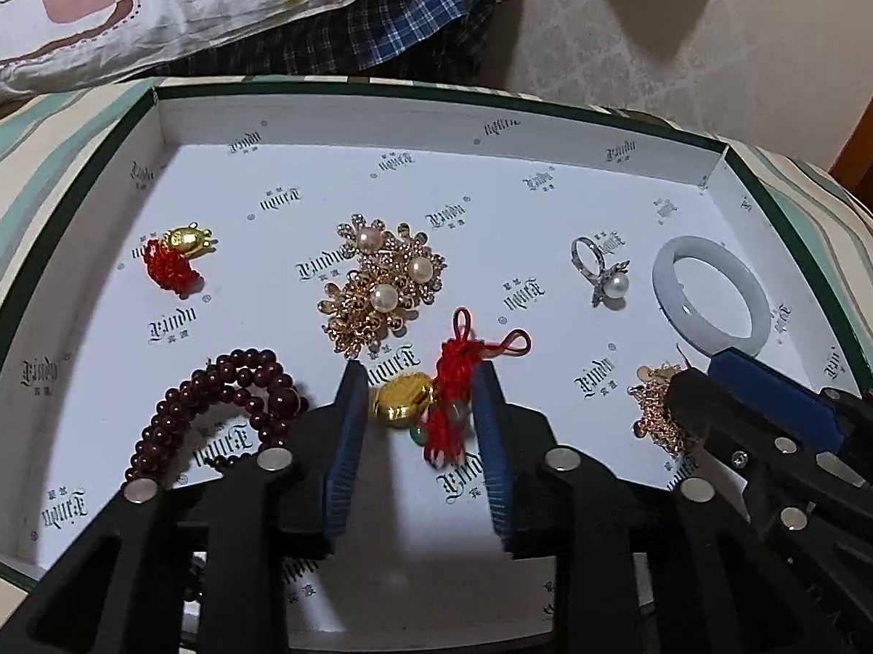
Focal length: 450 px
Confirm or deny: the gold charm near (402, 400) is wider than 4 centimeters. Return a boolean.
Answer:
False
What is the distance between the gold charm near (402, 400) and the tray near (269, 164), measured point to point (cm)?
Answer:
13.2 centimeters.
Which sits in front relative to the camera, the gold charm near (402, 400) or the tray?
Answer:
The gold charm.
